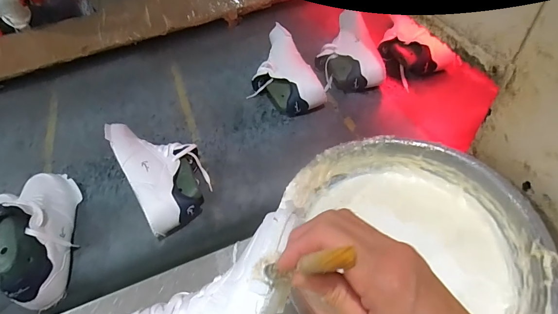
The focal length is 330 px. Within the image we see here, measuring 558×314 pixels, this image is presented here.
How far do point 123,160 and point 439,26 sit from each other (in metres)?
0.581

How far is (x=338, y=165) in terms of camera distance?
1.735 ft

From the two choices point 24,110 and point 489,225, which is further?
point 24,110

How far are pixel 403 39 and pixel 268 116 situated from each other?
0.381m

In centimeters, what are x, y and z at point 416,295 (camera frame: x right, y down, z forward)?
(7.0, 7.0, 16.9)

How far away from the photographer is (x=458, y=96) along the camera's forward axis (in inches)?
29.85

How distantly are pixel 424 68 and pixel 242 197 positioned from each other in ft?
1.686

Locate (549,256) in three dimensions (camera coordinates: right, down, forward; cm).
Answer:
(31.8, 11.7, 39.2)

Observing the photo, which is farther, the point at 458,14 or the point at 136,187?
the point at 136,187

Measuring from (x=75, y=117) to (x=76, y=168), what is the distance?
0.562ft

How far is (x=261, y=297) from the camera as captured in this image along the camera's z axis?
0.264m

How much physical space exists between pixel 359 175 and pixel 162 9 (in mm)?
872

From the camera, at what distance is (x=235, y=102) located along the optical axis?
82.0 cm

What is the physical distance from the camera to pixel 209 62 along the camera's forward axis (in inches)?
37.26

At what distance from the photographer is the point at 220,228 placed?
1.977 feet

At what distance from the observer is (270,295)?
26.7cm

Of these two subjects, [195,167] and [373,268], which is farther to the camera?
[195,167]

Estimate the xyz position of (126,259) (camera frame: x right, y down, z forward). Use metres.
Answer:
(-0.270, 0.182, 0.591)

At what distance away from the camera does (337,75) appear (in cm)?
80.3

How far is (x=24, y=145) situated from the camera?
80.6cm

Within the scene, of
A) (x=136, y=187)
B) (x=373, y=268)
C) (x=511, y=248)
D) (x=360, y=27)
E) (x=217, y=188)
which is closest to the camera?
(x=373, y=268)

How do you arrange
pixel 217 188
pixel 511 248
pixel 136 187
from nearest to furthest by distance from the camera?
pixel 511 248, pixel 136 187, pixel 217 188

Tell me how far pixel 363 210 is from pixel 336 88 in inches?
15.44
